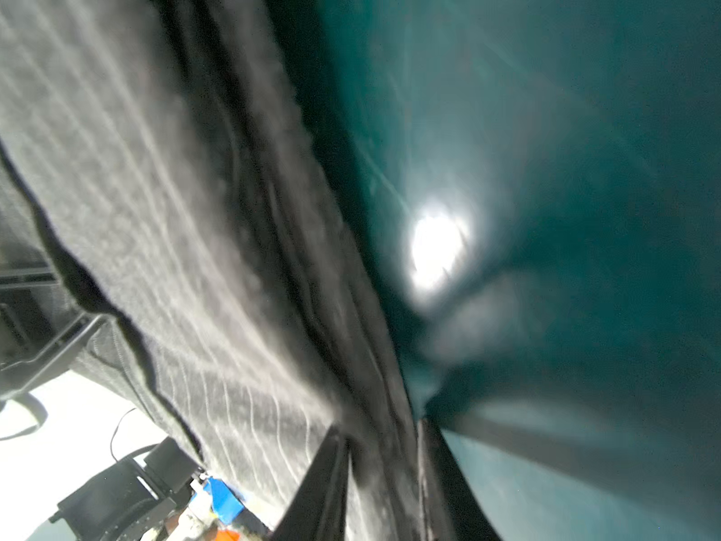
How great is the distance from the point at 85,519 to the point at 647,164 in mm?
538

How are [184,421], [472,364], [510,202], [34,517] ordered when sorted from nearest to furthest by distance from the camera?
1. [510,202]
2. [472,364]
3. [184,421]
4. [34,517]

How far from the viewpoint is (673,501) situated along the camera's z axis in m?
0.06

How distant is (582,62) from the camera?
0.04 meters

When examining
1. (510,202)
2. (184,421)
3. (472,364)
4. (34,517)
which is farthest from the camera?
(34,517)

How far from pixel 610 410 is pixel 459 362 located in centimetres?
3.1

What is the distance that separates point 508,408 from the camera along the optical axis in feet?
0.25

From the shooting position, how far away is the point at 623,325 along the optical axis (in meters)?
0.05

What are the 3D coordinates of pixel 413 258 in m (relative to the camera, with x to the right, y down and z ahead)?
(0.012, -0.003, 0.069)

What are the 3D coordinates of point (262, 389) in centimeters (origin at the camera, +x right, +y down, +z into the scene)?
(-3.6, 4.1, 11.5)

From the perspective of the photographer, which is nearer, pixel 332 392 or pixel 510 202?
pixel 510 202

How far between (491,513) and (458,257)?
102 mm

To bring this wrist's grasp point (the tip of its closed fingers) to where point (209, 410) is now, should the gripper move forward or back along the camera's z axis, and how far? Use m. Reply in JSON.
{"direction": "forward", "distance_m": 0.057}

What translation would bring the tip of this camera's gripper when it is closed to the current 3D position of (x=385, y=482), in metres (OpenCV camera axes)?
(0.005, 0.014, 0.002)

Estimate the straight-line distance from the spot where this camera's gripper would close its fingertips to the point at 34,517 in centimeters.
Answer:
85.7

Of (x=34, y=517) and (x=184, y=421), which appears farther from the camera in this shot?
(x=34, y=517)

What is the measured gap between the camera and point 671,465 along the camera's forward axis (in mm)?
59

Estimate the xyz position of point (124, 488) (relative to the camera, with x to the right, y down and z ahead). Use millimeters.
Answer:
(-288, 248, 391)

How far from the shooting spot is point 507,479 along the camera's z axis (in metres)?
0.09

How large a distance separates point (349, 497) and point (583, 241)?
0.10 m

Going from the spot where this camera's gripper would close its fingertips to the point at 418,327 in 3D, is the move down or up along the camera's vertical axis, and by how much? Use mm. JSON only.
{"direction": "up", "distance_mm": 34}

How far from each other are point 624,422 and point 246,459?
0.15 metres

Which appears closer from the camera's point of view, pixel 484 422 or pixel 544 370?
pixel 544 370

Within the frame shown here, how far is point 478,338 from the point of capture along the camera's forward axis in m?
0.07

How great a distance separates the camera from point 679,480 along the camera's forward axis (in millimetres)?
59

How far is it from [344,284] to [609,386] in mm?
59

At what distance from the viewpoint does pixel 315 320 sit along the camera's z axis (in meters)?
0.08
